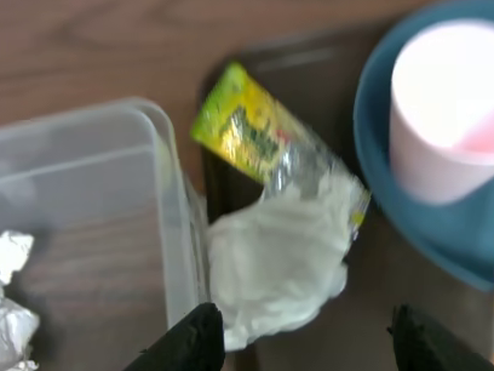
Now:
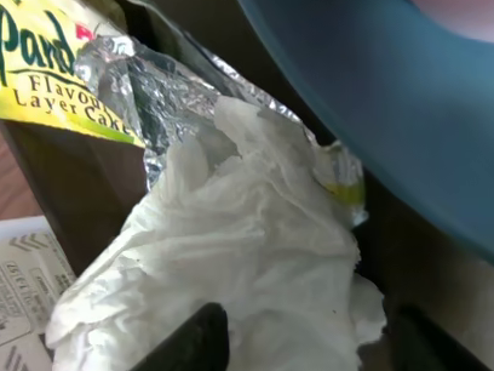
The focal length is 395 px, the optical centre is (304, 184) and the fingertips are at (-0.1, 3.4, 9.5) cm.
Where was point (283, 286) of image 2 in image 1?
[316, 253]
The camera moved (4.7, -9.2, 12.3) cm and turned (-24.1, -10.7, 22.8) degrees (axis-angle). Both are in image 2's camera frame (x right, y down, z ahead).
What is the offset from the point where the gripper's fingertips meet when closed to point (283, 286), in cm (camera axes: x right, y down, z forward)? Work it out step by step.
In image 1: (316, 253)
Lens distortion: small
Corrected for the turn = (316, 253) rotated by (24.1, 10.7, -22.8) degrees = (384, 62)
Parallax in y = 62 - 286 = -224 px
Pixels from centre = 62 - 184 = -122 px
Depth = (focal length * move down - pixels from centre * move ahead) / parallax = (395 * (-9.2) - (-122) * 12.3) / (-224) = (-3634 - (-1500.6)) / (-224) = -2133.4 / (-224) = 9.5 cm
Right of the camera = (x - centre x) * depth / focal length = (283 - 304) * 9.5 / 395 = -0.5 cm
Down from the camera = (y - centre y) * depth / focal length = (286 - 184) * 9.5 / 395 = 2.5 cm
From the fingertips = (right, down, depth) - fingertips = (-0.5, 2.5, 9.5) - (-0.1, 3.4, 9.5) = (-0.4, -0.9, 0.0) cm
If I closed now, would that point be between the fingertips? yes
